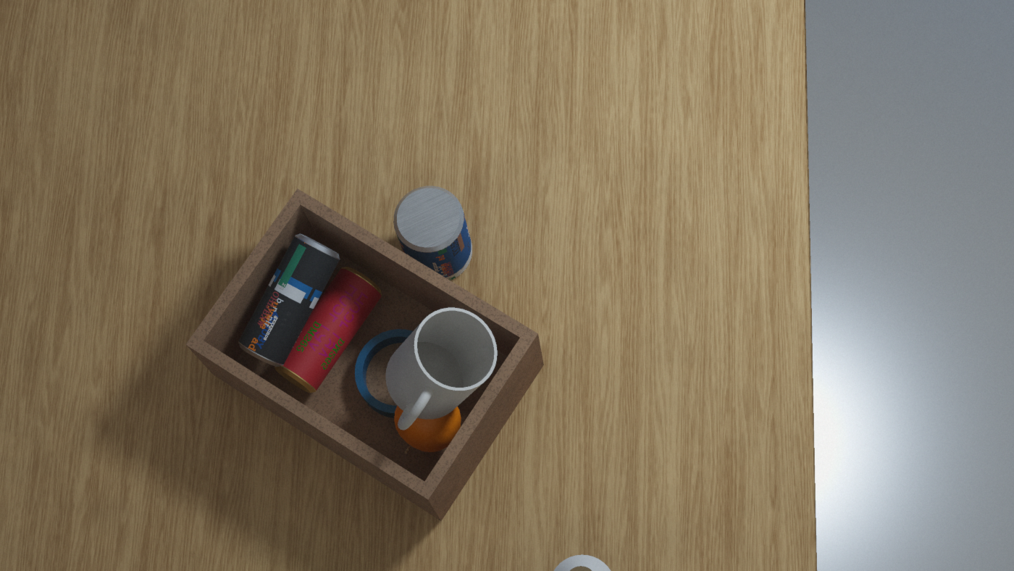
Prompt: Depth-wise, the can at (434, 230) or the spot at (874, 361): which comes first?
Response: can at (434, 230)

Prompt: Between the mug at (446, 358) and the can at (434, 230), how far is it (centimetres)? Digits only.
Response: 13

Prompt: Guess how far the mug at (446, 358) is from the lens. Give it in centimetres. Digits only.
Response: 174

